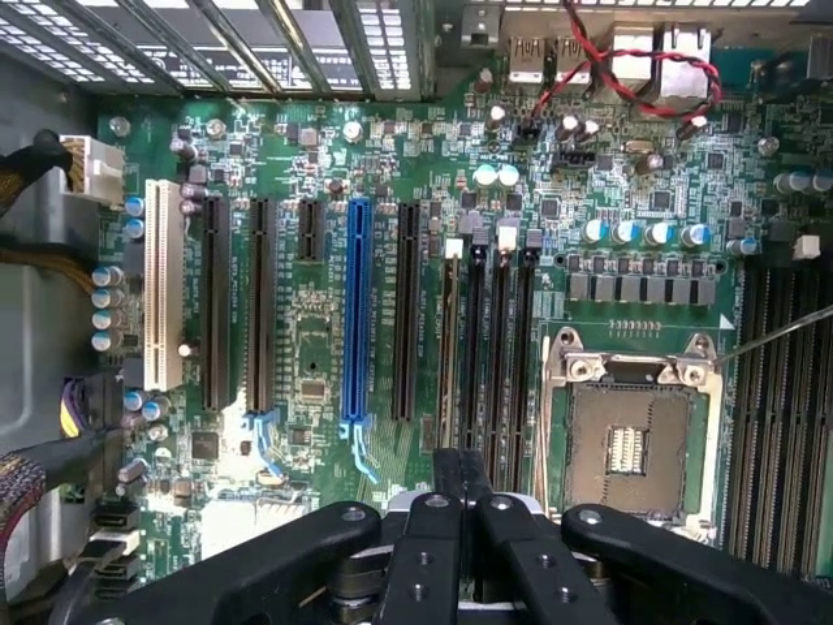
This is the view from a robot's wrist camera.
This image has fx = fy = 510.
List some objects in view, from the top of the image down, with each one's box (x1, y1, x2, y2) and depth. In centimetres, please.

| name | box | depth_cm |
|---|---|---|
| green motherboard | [99, 51, 833, 581] | 21.0 |
| white power connector | [60, 135, 125, 208] | 19.7 |

